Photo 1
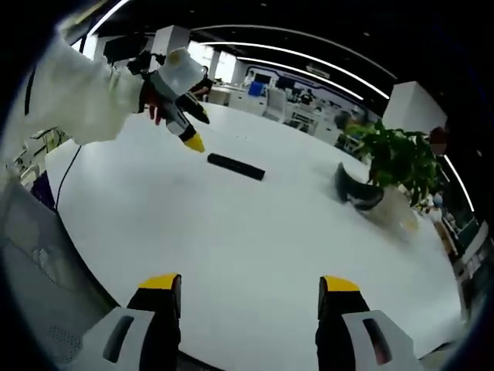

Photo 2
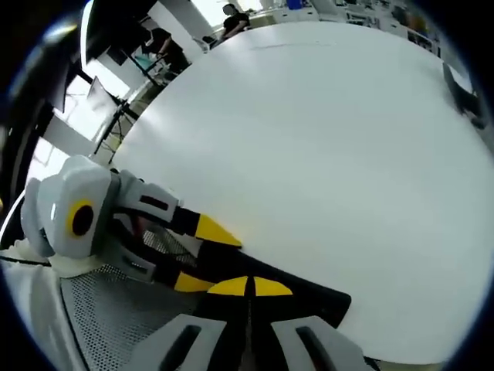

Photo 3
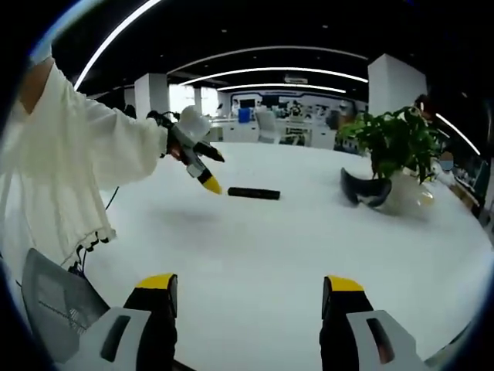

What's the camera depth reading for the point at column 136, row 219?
~37.2 cm
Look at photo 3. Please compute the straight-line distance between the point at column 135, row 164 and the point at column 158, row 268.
~19.2 cm
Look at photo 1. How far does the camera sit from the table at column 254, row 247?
~24.0 cm
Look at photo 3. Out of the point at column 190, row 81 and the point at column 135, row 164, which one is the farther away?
the point at column 190, row 81
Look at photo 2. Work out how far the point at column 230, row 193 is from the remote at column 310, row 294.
~13.5 cm
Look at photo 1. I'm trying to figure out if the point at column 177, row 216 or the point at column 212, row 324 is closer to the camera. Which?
the point at column 212, row 324
